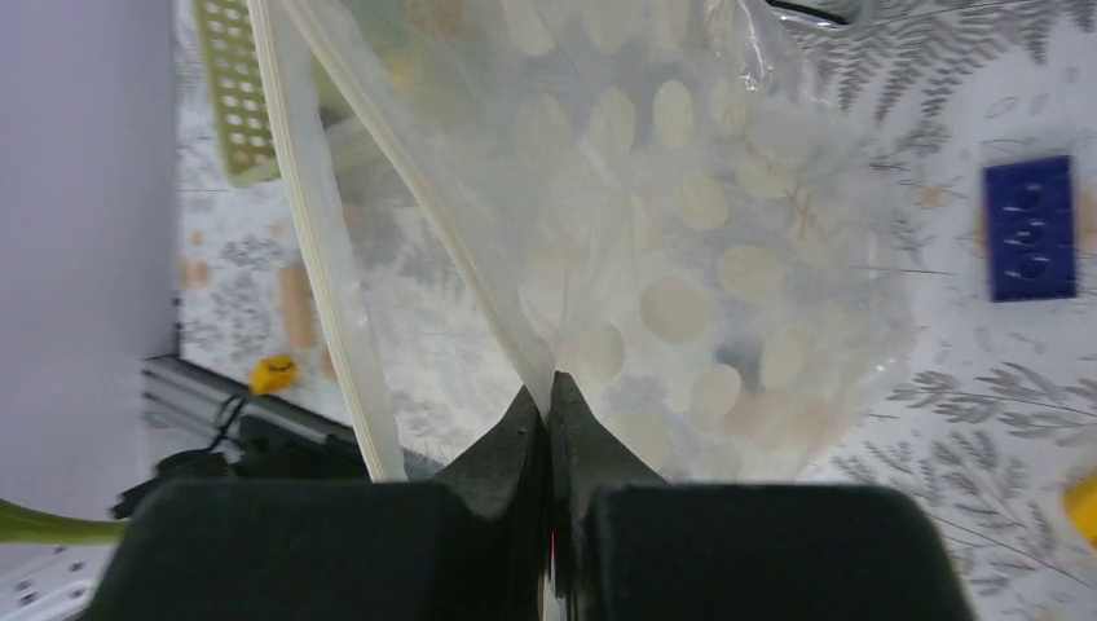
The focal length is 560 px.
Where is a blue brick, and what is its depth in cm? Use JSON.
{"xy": [1026, 186], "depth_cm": 26.0}
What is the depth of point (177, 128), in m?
0.60
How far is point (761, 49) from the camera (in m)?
0.31
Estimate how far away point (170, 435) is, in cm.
68.1
